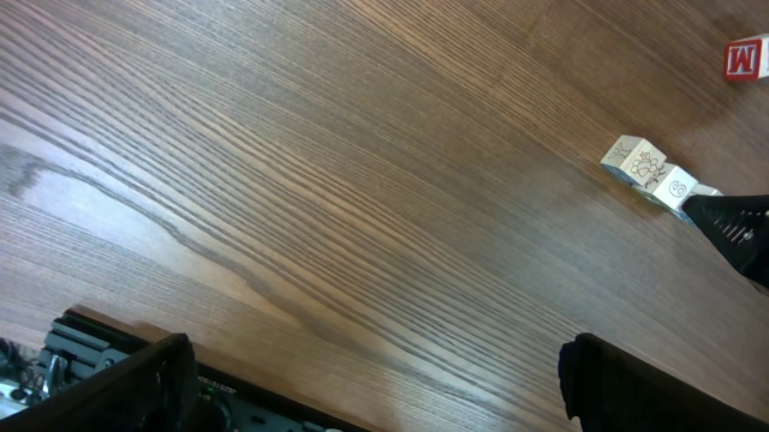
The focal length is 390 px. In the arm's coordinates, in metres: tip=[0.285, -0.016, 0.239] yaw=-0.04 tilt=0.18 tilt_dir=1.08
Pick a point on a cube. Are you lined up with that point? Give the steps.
Cube: pixel (633, 160)
Where the gripper would land: (361, 169)
Gap right in the picture ≈ 0.226 m
Gap up in the picture ≈ 0.012 m
Picture right, in the arm's axes = (cos(yaw), sin(yaw)) = (cos(-0.04), sin(-0.04)) = (0.999, -0.040)
Picture up, in the arm's axes = (-sin(yaw), cos(yaw)) = (0.040, 0.999)
Move = gap right × picture right + gap up × picture up = 0.226 × (0.999, -0.040) + 0.012 × (0.040, 0.999) = (0.226, 0.003) m
Goal = tip + move = (0.285, -0.016) + (0.226, 0.003) = (0.511, -0.013) m
Distance to move = √(0.226² + 0.003²) = 0.226 m
Lined up (within 0.02 m)? 0.226 ≥ 0.02, so no
